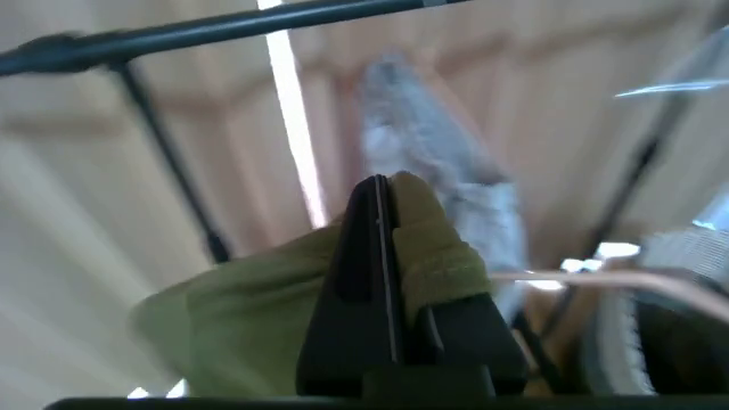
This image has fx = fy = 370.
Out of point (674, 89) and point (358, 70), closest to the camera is point (358, 70).
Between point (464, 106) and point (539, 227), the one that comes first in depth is point (464, 106).
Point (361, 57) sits 558 mm from the camera.
